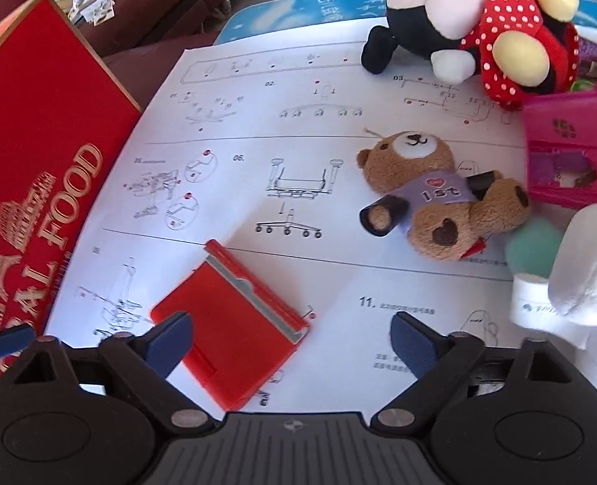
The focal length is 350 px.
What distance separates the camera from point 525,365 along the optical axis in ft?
0.224

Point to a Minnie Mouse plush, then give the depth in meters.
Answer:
(472, 35), 0.215 meters

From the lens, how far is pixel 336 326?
0.213m

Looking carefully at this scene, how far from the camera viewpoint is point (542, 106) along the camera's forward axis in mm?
197

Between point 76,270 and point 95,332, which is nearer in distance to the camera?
point 95,332

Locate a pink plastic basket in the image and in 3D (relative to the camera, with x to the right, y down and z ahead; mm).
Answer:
(590,157), at (203, -56, 176)

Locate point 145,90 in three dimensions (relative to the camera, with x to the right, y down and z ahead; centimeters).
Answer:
(-21.6, -21.5, 43.3)

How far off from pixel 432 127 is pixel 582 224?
177 millimetres

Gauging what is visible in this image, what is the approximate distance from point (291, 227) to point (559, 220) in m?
0.192

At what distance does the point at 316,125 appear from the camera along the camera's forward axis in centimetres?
28.9

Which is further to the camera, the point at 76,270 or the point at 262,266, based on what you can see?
the point at 76,270

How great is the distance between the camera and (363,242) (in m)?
0.232

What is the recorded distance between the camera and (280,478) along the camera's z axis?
4.4 centimetres

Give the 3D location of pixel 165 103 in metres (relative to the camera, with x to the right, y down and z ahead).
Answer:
(-0.158, -0.164, 0.376)

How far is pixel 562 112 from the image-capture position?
19.0 cm

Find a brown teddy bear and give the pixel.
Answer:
(435, 200)

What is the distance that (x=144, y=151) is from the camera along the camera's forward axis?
34.8cm

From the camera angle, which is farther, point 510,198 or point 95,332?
point 95,332

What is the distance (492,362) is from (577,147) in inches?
8.10

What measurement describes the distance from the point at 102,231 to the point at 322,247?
22.6 centimetres
